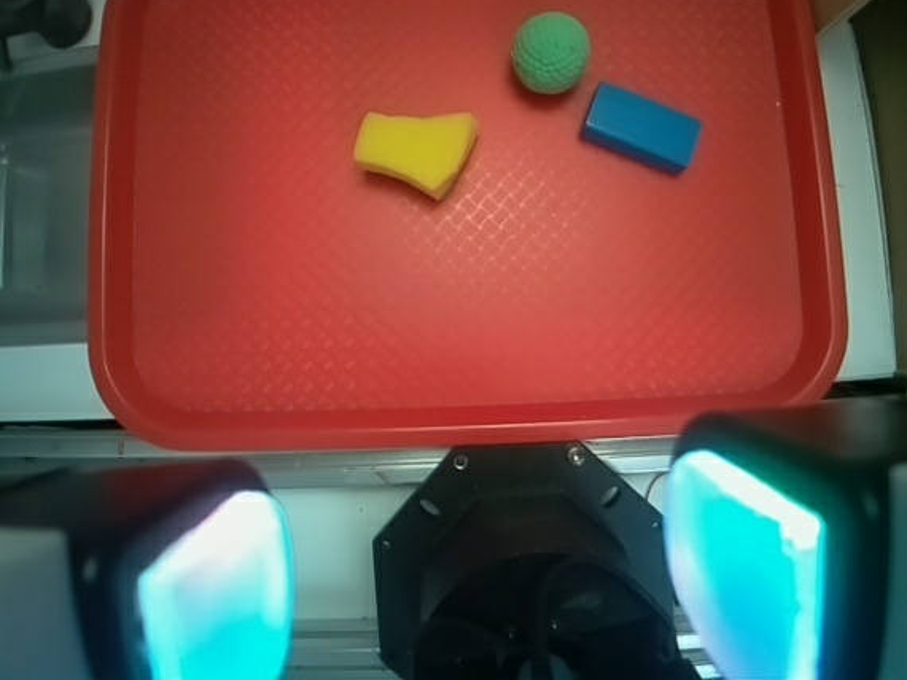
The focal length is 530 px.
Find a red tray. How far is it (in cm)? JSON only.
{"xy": [463, 316], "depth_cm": 29.4}
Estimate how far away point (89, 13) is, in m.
0.307
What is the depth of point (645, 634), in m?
0.195
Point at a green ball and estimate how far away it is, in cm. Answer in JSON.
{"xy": [552, 50], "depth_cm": 26.6}
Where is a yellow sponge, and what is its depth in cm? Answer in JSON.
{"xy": [416, 150], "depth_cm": 26.9}
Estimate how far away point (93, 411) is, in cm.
29.6
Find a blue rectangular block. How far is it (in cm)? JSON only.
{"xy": [640, 128], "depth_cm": 28.5}
